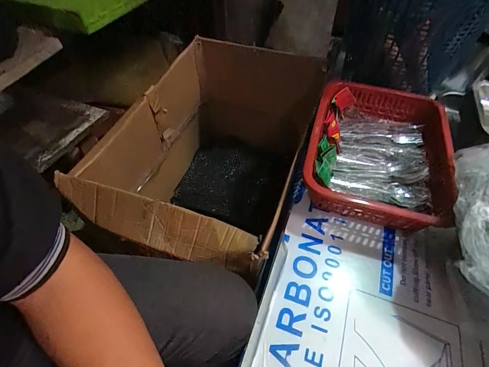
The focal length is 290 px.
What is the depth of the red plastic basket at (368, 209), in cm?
55.0
